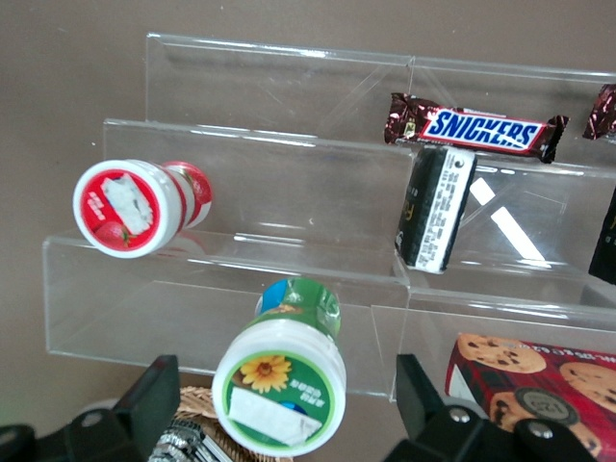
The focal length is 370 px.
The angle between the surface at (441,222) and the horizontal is 3 deg.
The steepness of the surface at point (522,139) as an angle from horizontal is 7 deg.
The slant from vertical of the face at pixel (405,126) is 69 deg.
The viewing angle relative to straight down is 11 deg.
